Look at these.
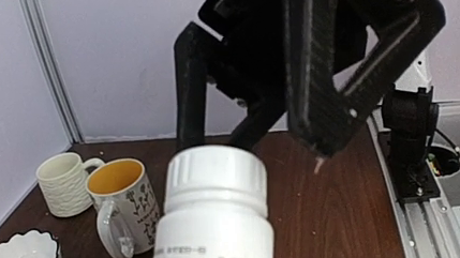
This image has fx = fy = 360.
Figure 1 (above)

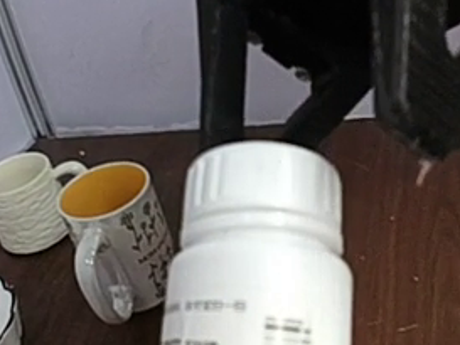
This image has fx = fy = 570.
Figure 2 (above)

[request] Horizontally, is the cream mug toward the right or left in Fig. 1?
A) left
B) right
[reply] A) left
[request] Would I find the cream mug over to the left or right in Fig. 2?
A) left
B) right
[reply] A) left
